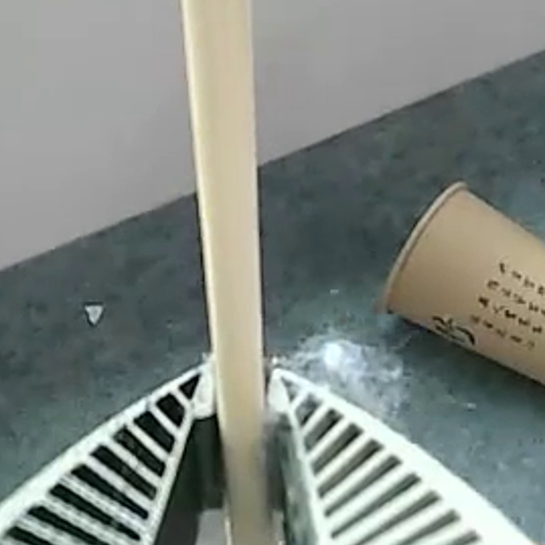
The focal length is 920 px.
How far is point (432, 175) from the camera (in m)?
0.53
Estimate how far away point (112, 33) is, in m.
0.48
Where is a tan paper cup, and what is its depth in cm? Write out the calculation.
Position in the image: (473, 278)
Opposite edges: (464, 345), (529, 235)
Size in pixels = √((529 − 464)² + (345 − 235)²) = 128 px
True size ≈ 5.9 cm
Distance = focal length × true size ÷ size in pixels = 920 × 5.9 ÷ 128 = 42.4 cm
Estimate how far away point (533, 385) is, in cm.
44.6
